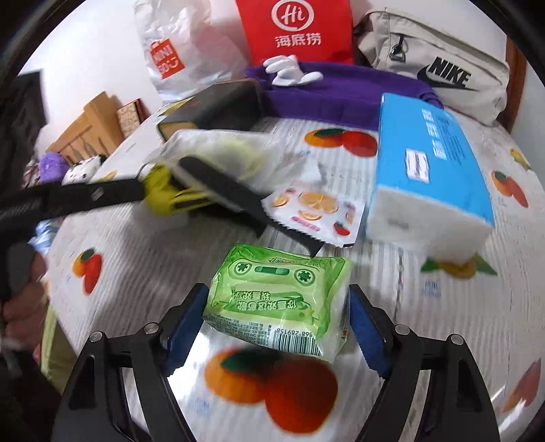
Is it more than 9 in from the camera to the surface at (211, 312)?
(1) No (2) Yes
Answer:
(1) No
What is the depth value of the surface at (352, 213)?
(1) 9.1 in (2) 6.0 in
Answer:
(2) 6.0 in
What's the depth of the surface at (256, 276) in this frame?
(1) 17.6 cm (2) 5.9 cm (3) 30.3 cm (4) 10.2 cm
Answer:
(4) 10.2 cm
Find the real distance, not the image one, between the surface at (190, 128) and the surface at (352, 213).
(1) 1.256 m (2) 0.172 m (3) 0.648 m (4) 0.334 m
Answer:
(2) 0.172 m
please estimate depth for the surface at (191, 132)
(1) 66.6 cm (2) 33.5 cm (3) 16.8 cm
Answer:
(3) 16.8 cm
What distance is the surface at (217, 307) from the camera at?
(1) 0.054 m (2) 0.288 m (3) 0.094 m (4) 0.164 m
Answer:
(3) 0.094 m
